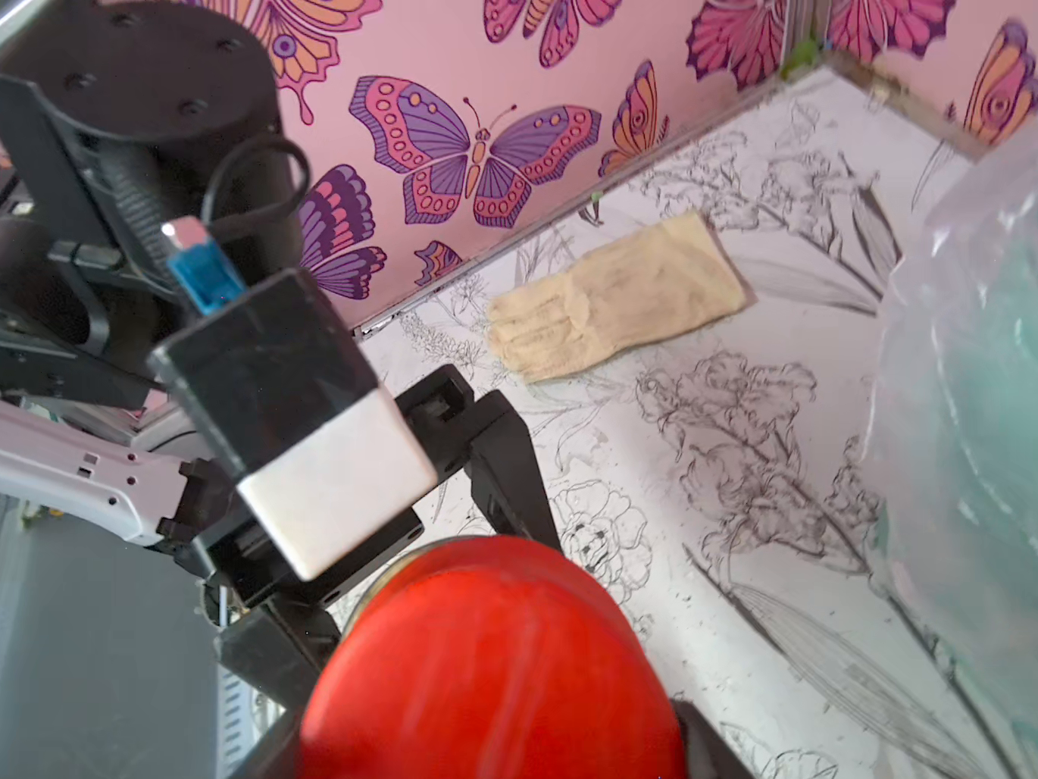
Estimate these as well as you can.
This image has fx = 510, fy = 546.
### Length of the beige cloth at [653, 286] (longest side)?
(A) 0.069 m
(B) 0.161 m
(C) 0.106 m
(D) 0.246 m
(D)

